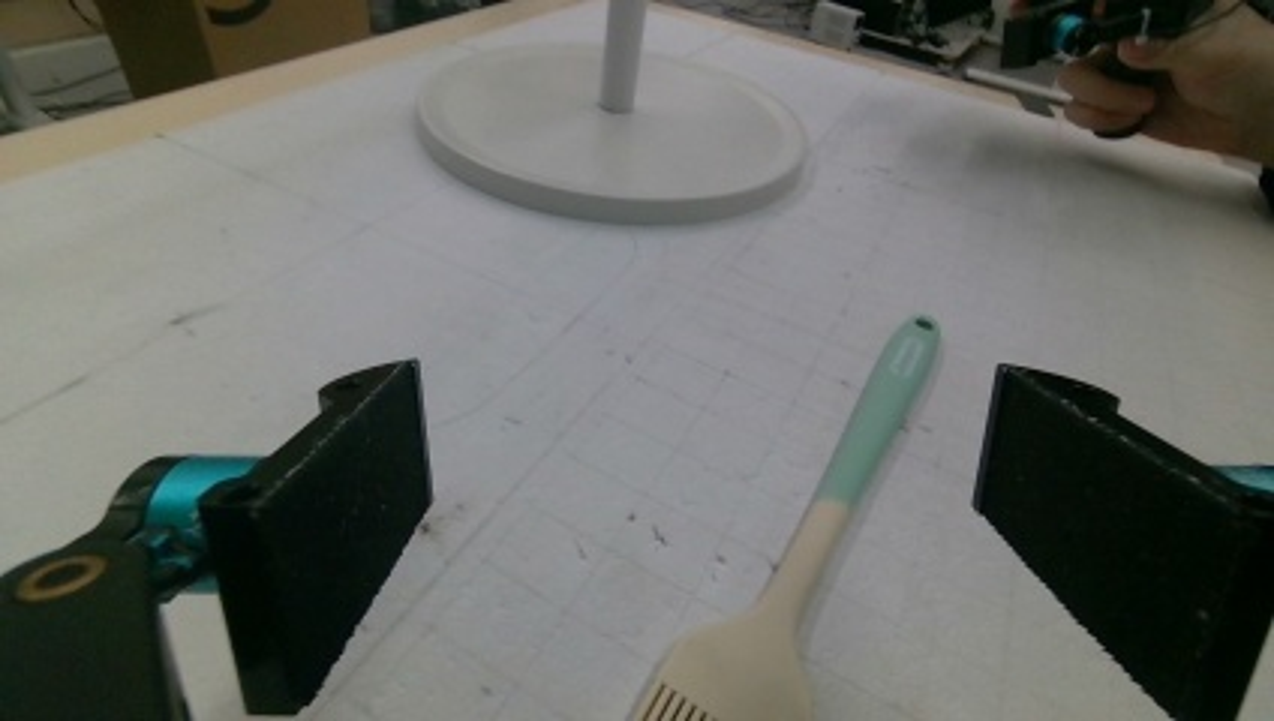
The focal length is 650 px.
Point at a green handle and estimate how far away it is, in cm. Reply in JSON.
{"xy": [899, 374], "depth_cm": 23.1}
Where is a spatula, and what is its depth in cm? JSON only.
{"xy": [731, 671], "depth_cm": 14.5}
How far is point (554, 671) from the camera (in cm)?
14.1
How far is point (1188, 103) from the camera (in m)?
0.357
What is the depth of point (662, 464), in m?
0.188
